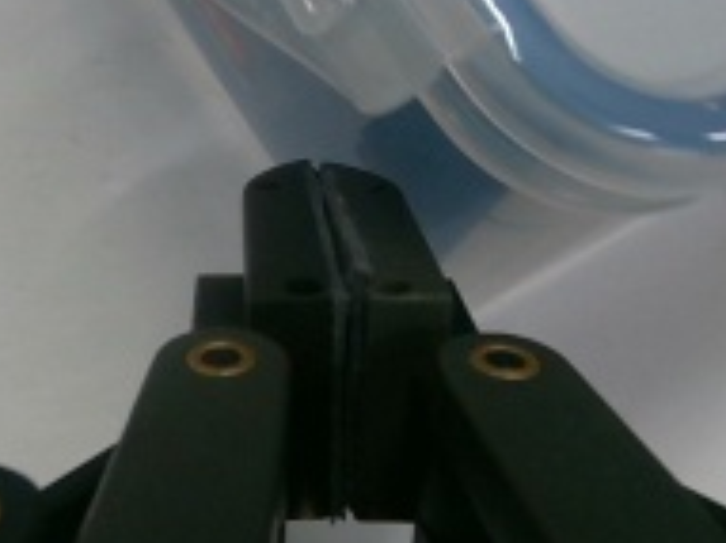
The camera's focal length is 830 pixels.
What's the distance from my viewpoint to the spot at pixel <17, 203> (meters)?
Approximately 0.121 meters.
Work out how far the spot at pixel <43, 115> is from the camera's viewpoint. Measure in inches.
About 5.0 inches.
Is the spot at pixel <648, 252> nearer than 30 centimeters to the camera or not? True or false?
True.
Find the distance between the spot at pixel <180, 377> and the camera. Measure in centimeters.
The camera is 7.4 centimeters from the spot at pixel <180, 377>.
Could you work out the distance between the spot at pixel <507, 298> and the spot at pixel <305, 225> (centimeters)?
Estimated: 4.9 centimeters.
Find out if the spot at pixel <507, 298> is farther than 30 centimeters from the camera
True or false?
False.
